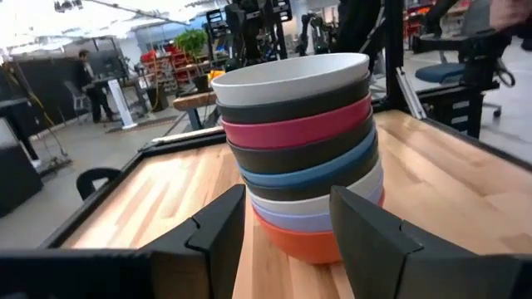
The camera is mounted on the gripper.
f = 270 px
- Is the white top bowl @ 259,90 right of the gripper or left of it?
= left
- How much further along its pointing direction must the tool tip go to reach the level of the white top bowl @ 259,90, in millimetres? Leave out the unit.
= 109
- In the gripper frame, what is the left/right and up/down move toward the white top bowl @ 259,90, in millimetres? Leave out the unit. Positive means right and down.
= (-17, -30)
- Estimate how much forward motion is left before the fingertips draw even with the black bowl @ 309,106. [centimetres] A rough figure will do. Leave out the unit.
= 11
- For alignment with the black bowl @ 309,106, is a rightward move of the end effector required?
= Yes.
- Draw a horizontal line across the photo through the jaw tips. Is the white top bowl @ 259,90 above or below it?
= Above.
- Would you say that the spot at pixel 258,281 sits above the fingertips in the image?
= No.
